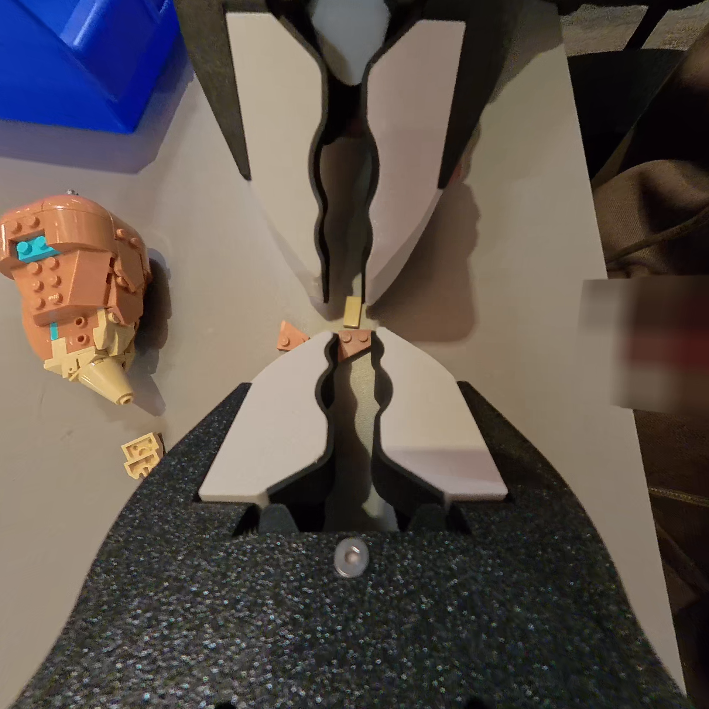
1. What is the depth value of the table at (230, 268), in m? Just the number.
0.168
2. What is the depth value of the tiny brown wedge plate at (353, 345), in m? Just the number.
0.148
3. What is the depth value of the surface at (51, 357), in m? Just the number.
0.131
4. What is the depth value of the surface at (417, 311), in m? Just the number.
0.152
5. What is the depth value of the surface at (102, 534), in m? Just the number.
0.141
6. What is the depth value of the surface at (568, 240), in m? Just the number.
0.153
